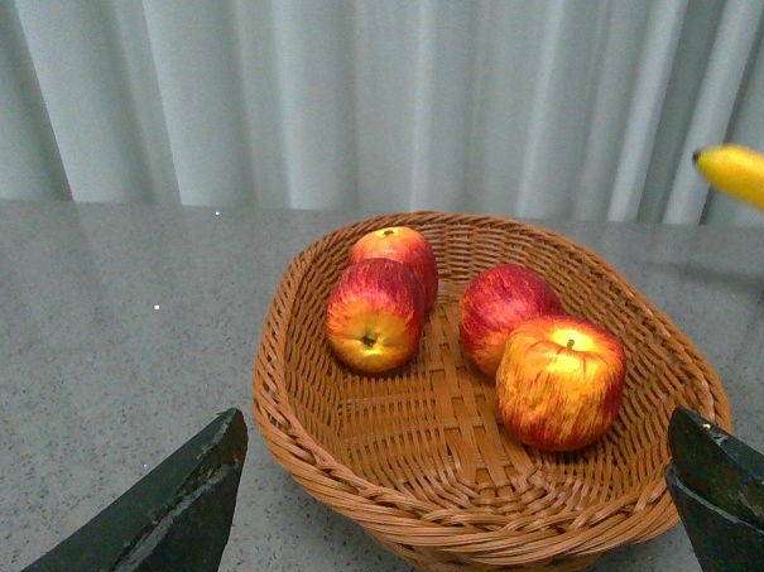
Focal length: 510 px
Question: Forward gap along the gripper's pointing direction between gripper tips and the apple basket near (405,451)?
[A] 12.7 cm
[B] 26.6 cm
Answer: A

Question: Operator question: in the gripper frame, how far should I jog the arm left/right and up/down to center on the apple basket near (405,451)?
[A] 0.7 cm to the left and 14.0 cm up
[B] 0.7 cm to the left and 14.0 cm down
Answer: B

